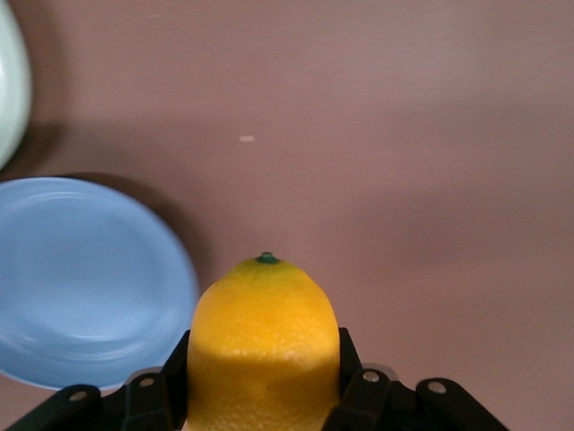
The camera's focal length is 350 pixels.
Is it more than 20 cm from the camera to the blue plate located at (86, 278)? True or false? True
How far do you reckon the lemon located at (264, 346) is from the blue plate located at (86, 278)? In centimetres, please. Round it. 25 cm
Of the spot at (282, 263) and the lemon located at (264, 346), which has the smaller depth? The lemon located at (264, 346)
Tell me the distance between the camera and the spot at (74, 138). In centimetres, please. Round it. 27 cm
How far back from the lens is the spot at (120, 114)? In centimetres, please. Round it. 27 cm
Estimate how far from the lens the spot at (249, 241) is. In centimetres, please. Round it. 31 cm
Which is nearer in depth, the spot at (334, 330) or the spot at (436, 24)? The spot at (334, 330)
